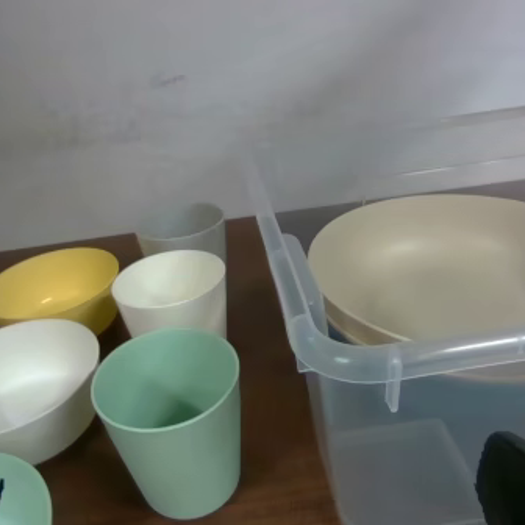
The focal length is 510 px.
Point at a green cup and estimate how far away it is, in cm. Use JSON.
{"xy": [166, 389], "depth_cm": 29.6}
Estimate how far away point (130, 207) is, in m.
0.604
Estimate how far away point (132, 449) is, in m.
0.234
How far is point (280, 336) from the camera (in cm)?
39.8
